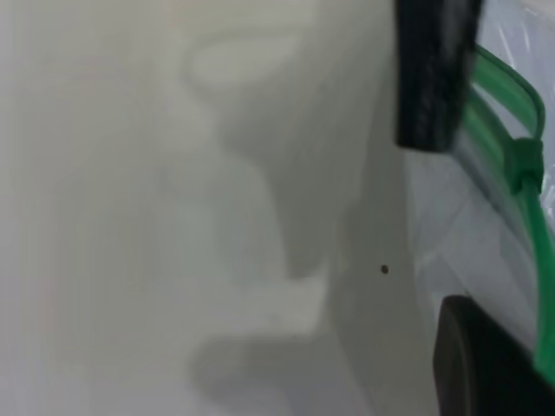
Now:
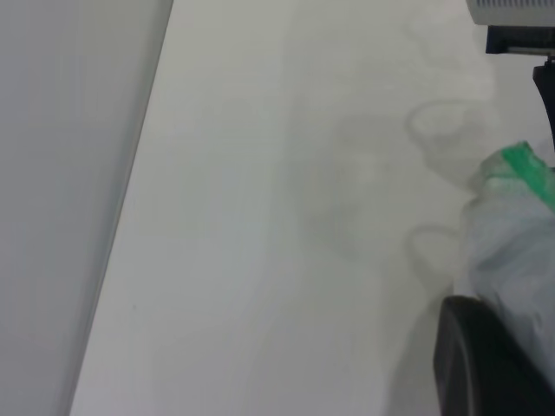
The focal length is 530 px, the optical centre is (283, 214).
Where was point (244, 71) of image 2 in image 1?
out of view
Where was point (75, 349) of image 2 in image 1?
out of view
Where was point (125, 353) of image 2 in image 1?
out of view
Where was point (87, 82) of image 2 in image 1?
out of view
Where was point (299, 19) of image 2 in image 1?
out of view
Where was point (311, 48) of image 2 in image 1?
out of view
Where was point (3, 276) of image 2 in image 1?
out of view
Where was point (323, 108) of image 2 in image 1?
out of view
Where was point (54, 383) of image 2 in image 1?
out of view
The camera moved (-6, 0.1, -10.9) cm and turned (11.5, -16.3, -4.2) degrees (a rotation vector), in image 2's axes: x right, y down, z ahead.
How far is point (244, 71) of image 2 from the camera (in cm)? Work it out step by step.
Match in image 1: out of view, so can't triangulate
Depth by eye ≈ 42.5 cm
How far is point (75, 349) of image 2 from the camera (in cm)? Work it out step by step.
Match in image 1: out of view, so can't triangulate
Depth by eye ≈ 37.5 cm
